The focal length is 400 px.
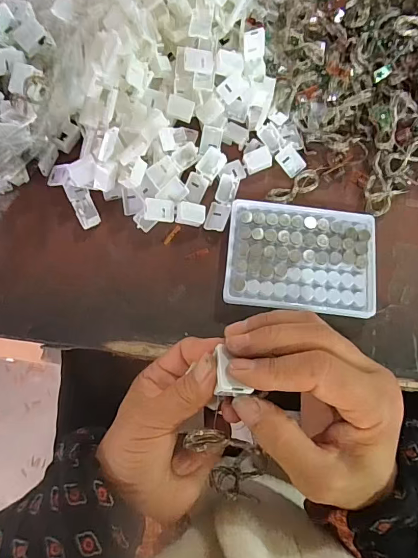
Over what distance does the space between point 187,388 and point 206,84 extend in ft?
0.934

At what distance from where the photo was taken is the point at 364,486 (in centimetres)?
21.1

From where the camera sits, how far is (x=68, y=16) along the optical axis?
0.367 m

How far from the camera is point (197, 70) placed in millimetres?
368

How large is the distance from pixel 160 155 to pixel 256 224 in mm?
107

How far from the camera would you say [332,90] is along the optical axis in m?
0.387

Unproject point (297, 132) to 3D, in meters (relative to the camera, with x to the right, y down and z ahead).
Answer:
(0.088, -0.145, 0.396)

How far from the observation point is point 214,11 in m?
0.374

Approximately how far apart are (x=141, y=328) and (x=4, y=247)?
14.6 cm

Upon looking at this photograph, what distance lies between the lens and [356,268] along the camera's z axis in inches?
13.88

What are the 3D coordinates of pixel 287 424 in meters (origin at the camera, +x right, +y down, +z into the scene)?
(0.041, 0.075, 0.208)

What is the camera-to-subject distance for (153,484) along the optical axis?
0.226 metres

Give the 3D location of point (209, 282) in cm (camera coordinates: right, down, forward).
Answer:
(0.1, 0.3, 35.9)

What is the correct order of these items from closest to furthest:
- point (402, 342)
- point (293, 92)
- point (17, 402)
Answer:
point (402, 342) < point (293, 92) < point (17, 402)

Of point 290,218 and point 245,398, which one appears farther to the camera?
point 290,218

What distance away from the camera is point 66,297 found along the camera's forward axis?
0.351 metres

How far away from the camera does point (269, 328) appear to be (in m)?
0.219

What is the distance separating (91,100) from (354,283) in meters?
0.282

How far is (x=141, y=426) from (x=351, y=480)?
115mm

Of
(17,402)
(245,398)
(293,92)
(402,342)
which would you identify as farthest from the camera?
(17,402)

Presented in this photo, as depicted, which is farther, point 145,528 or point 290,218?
point 290,218

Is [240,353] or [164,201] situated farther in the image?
[164,201]

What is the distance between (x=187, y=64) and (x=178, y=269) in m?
0.188
